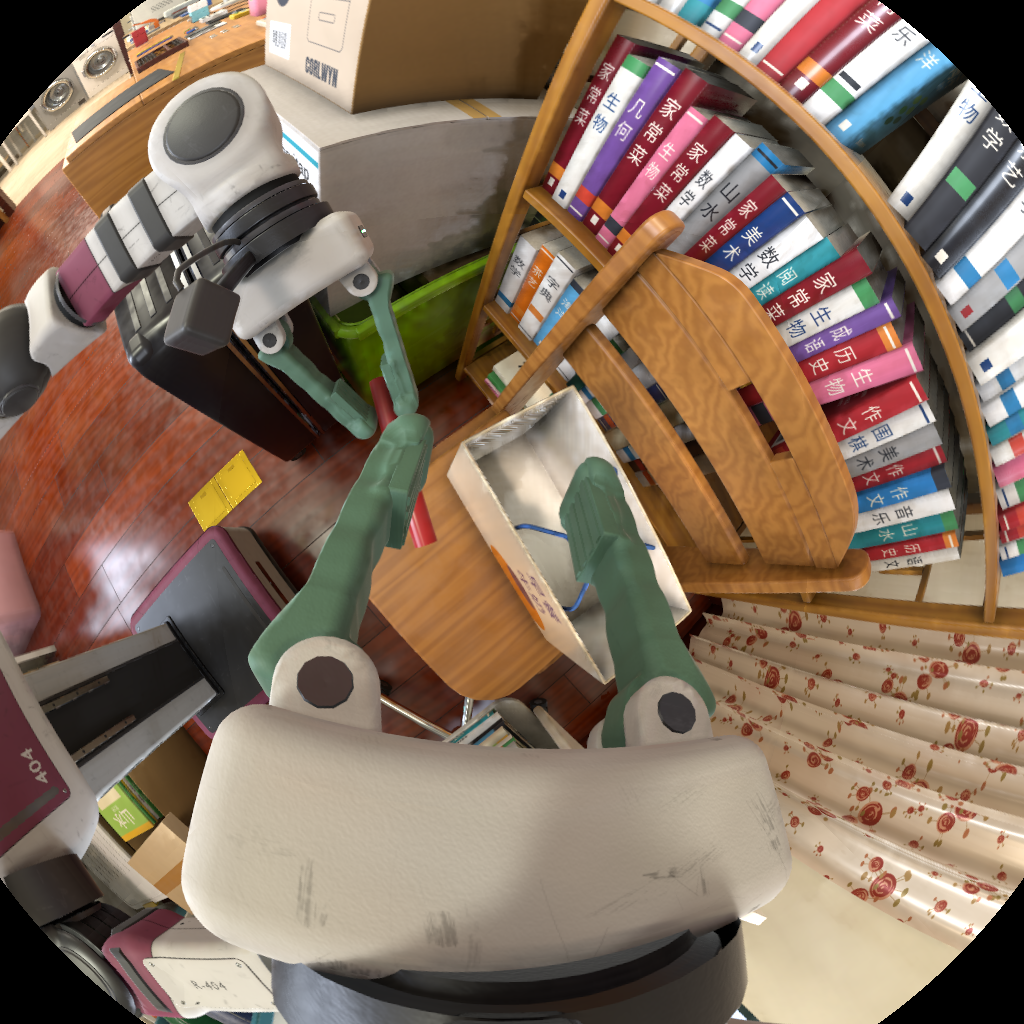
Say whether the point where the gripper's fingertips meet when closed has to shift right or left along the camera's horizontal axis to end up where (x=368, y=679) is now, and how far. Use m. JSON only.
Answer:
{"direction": "left", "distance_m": 0.019}

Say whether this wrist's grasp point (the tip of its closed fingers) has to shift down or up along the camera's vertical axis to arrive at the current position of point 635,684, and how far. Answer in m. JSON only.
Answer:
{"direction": "down", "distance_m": 0.052}

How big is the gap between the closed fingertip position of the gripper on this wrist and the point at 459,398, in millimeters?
966

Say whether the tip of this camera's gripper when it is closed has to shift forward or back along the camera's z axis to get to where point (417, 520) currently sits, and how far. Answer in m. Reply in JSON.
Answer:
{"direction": "forward", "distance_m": 0.110}

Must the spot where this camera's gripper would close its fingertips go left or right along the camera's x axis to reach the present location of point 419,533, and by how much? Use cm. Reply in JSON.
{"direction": "left", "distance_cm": 5.7}

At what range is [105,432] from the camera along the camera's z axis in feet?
2.406

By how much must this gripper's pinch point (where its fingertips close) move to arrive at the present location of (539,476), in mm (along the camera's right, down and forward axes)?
(47, -41, 447)

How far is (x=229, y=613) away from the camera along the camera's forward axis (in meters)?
0.645

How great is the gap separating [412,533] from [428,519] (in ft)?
0.047

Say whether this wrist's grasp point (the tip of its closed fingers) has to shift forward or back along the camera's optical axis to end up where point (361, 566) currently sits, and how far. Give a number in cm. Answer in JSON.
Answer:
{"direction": "back", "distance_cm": 6.0}

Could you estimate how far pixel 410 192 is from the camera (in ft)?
1.217

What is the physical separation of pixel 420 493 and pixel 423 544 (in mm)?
34

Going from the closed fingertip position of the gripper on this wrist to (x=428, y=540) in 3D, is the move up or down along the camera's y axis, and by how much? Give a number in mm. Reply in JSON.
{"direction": "down", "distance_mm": 33}

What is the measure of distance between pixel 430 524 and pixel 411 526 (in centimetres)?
1.3

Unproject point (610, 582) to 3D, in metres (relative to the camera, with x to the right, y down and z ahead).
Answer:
(0.028, 0.020, 0.104)

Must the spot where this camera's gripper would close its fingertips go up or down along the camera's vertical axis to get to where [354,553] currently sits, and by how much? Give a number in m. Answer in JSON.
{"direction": "down", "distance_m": 0.023}

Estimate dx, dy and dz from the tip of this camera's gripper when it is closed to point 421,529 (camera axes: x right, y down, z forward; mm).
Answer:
(-55, 26, 110)

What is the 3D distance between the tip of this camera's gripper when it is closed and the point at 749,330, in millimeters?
253

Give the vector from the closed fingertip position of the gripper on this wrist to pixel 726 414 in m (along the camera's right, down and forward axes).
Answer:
(0.210, -0.080, 0.182)

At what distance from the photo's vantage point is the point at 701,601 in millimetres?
1203
